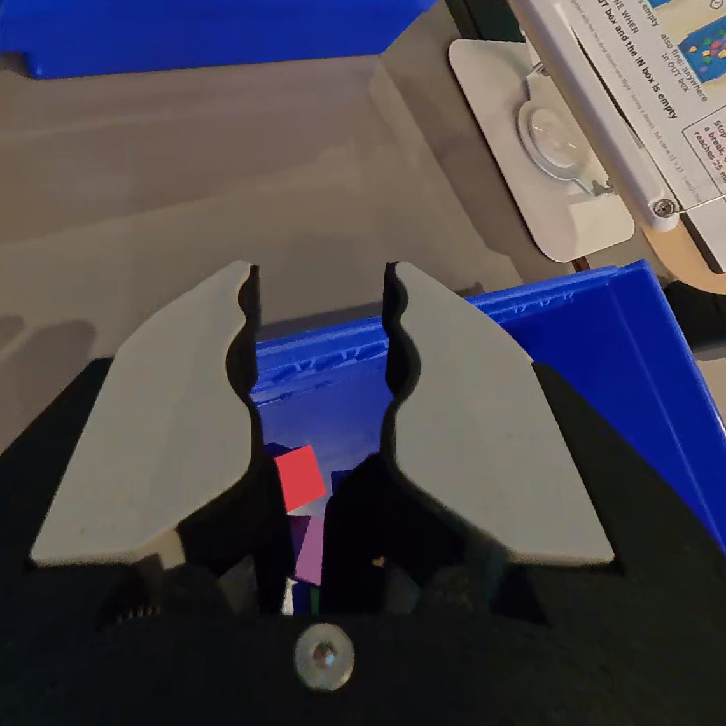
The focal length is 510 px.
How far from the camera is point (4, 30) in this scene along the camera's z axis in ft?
0.654

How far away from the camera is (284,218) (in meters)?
0.310

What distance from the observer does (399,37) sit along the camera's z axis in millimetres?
411

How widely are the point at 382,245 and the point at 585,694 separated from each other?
1.039ft

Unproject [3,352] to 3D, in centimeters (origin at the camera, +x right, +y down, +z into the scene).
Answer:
(-16.2, -0.7, 21.6)

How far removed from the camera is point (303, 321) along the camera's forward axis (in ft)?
0.993

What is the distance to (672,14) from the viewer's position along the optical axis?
1.039ft

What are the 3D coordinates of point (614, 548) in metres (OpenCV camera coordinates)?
(0.031, 0.022, 0.070)

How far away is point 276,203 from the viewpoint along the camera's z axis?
1.016ft

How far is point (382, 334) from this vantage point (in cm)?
21.6

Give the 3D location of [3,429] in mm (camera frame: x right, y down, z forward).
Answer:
(-155, 26, 212)

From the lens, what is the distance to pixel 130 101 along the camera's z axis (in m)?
0.270

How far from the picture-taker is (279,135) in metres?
0.322
